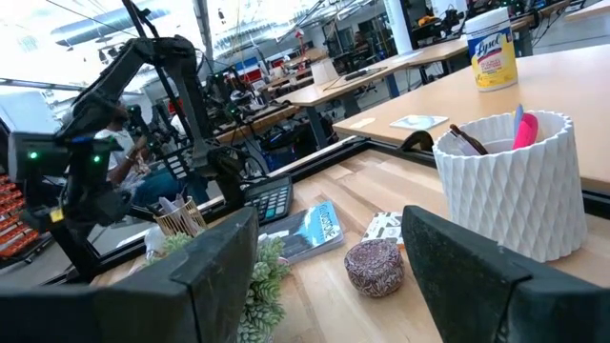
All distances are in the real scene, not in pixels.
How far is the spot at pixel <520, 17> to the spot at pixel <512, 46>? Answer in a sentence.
The actual distance between the spot at pixel <520, 17> and the spot at pixel <512, 46> is close to 2158 millimeters.

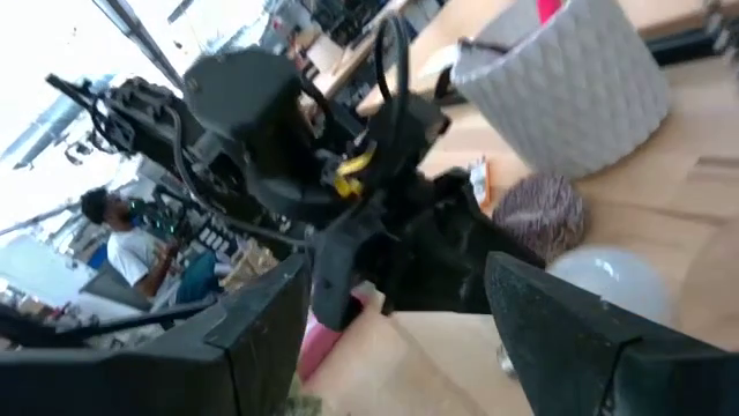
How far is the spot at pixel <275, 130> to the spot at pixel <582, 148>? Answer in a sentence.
The actual distance between the spot at pixel <275, 130> and the spot at pixel <582, 148> is close to 213 millimeters.

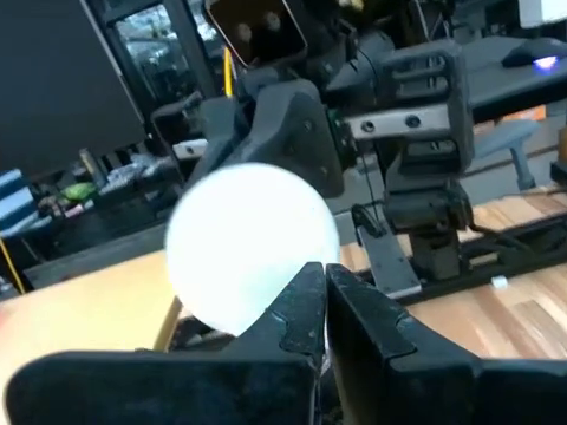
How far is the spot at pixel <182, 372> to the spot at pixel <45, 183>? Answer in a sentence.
The actual distance between the spot at pixel <182, 372> and the spot at pixel <45, 183> is close to 3679 millimeters.

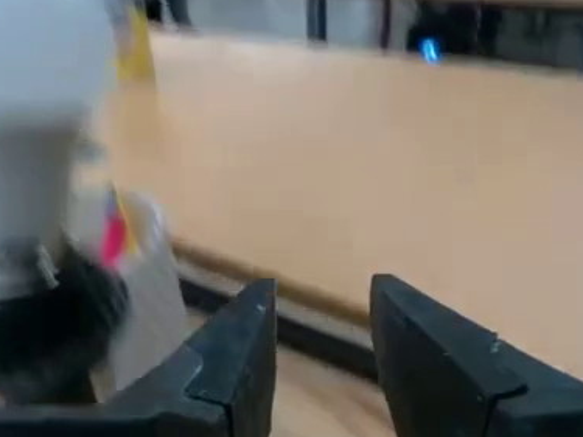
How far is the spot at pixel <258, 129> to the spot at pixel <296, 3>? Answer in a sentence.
The actual distance between the spot at pixel <258, 129> and the spot at pixel <296, 3> is close to 3294 millimeters.

